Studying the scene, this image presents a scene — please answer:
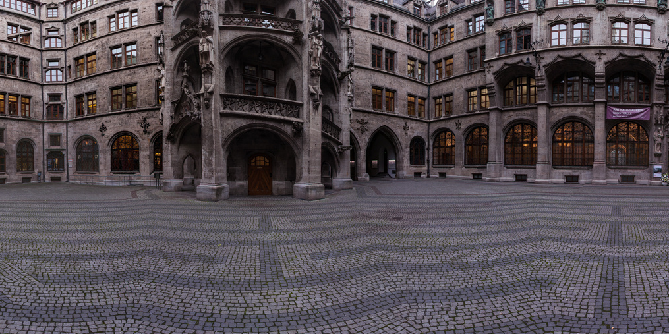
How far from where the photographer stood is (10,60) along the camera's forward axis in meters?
52.2

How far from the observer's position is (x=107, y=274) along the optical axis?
10085 mm

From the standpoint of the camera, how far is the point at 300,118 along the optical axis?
95.1 ft

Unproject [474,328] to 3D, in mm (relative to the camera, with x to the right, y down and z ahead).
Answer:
(1577, 1797, 6079)

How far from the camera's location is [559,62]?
37551mm

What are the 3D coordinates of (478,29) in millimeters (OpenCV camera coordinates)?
(11926, -11315, 44910)

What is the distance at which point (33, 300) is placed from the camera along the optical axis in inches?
338

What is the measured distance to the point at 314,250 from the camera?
11571 millimetres

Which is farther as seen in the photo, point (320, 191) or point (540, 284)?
point (320, 191)

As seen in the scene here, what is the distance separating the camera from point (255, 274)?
373 inches

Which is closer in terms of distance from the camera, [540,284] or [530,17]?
[540,284]

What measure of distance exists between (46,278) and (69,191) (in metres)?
29.6

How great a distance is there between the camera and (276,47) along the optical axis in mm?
30853

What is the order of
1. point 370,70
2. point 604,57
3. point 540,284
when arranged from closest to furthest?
point 540,284 < point 604,57 < point 370,70

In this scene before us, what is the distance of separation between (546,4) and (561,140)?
1000 centimetres

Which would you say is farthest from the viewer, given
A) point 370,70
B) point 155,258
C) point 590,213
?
point 370,70

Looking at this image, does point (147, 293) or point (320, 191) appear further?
point (320, 191)

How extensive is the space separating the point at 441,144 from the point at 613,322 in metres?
42.6

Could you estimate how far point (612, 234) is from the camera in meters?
11.9

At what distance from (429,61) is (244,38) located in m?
24.9

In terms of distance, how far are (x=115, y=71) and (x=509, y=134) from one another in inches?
1171

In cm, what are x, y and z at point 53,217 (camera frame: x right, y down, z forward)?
(-841, 157, 2054)

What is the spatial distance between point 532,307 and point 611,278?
2.06 m
